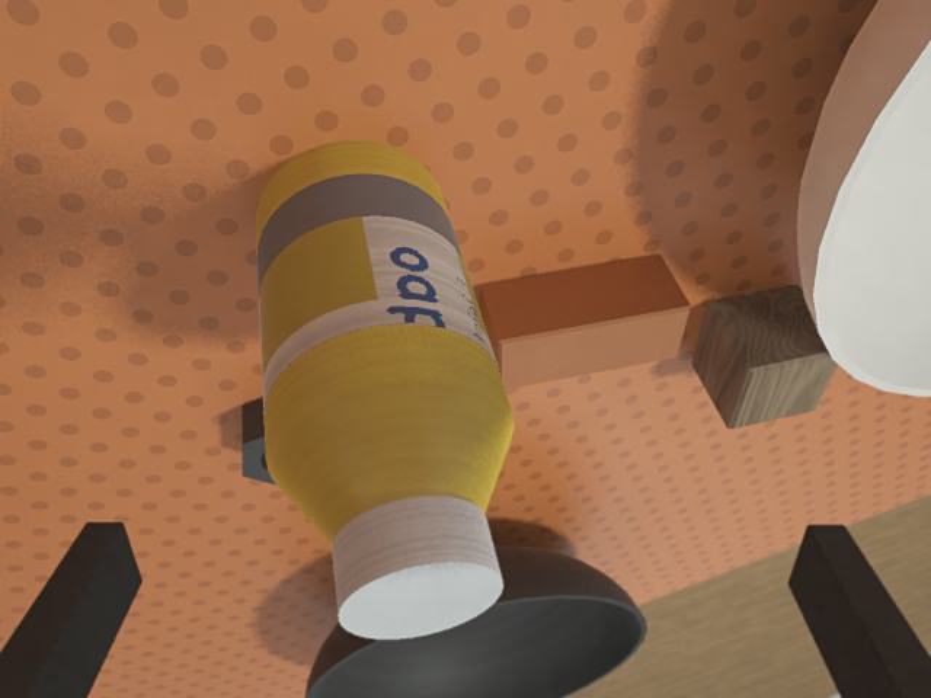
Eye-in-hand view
Gripper needs to face the bowl at [498, 640]. What's the shift across and up/down? Round it. Answer in a sentence.
Answer: Move 1 in to the right and 11 in down.
How far does the bottle at [380, 386] lie from the point of view of this shot? Round it. Answer in a sentence.
Answer: The depth is 5 in.
Tell me whether the block at [762, 356] is left or right of the end effector. Tell me briefly.
Answer: Hmm, right.
Work out how far the gripper fingertips are from the block at [584, 320]. Round it. Tell me briefly.
Answer: 5 in in a straight line.
Relative to the gripper's current aim, how far over and up or down is the point at [742, 167]? Round it. Answer in a sentence.
Answer: Slide 3 in to the right and 1 in up.
